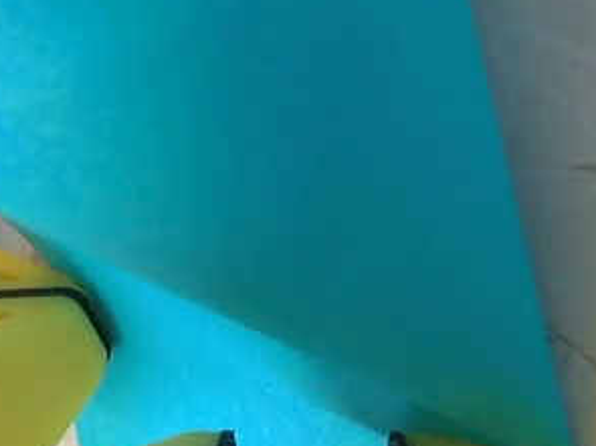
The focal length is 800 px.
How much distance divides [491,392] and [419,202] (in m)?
0.021

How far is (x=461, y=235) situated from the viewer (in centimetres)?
7.3

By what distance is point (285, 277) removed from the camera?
8.3 cm

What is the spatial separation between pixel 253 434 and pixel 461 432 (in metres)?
0.038

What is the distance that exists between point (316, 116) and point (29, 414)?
7.5 centimetres

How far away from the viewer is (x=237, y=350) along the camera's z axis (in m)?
0.110

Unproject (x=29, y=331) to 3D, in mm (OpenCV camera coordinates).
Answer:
(-41, 16, 121)

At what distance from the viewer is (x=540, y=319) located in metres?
0.073

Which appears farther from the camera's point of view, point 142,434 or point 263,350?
point 142,434

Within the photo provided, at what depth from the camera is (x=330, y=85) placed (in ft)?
0.238

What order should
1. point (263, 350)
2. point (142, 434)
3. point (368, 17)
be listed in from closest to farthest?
point (368, 17) < point (263, 350) < point (142, 434)

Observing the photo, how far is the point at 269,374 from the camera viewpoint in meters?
0.106

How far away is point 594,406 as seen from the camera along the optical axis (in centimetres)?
7.4

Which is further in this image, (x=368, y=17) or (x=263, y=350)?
(x=263, y=350)

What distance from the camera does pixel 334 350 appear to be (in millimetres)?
85

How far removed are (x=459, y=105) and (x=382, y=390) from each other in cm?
3.6

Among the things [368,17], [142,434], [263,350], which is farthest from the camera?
[142,434]

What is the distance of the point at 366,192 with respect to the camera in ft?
0.247

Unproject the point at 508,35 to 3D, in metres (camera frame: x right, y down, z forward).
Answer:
(0.018, -0.016, 0.067)

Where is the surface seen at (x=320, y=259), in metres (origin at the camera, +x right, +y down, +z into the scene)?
(0.002, 0.004, 0.081)

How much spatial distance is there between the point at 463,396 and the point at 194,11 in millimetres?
46
